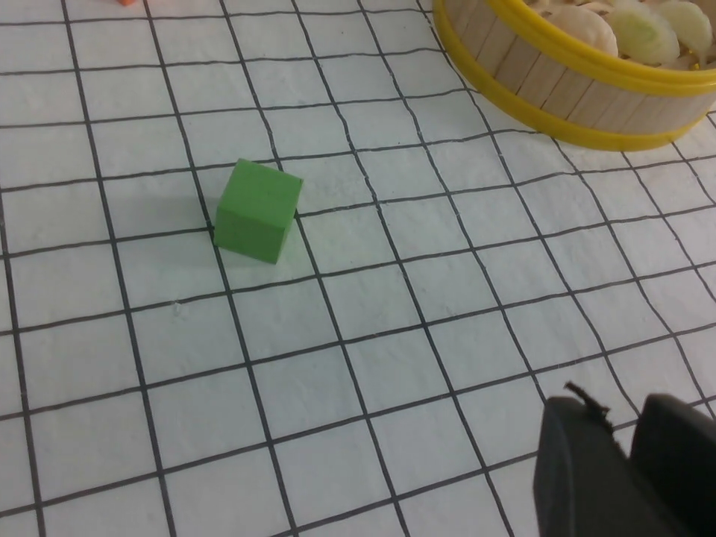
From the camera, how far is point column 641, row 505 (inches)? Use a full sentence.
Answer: From where the picture was taken, point column 641, row 505 is about 3.1 in away.
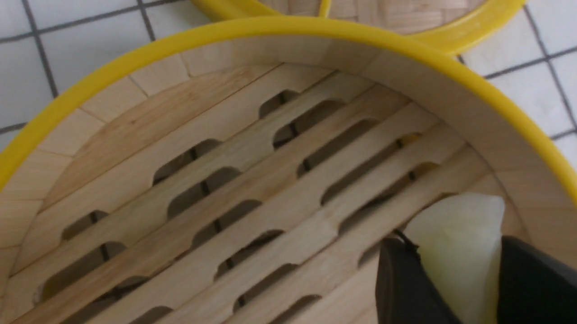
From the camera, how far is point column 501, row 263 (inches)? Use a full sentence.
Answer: From where the picture was taken, point column 501, row 263 is about 4.1 in away.
